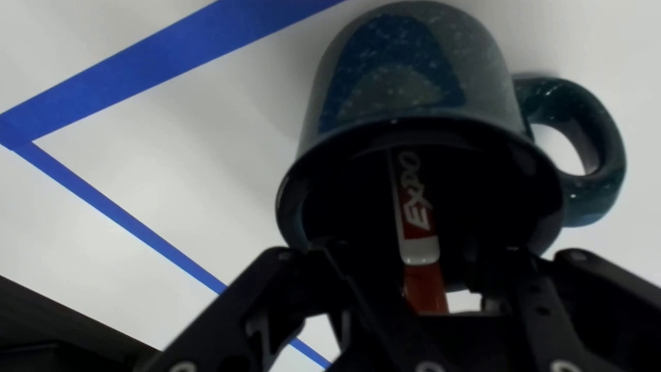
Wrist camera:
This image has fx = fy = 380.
Question: Checking: how far is the pen from my camera right now? Use cm. Number only. If something is missing from the image, reply none.
Answer: 14.5

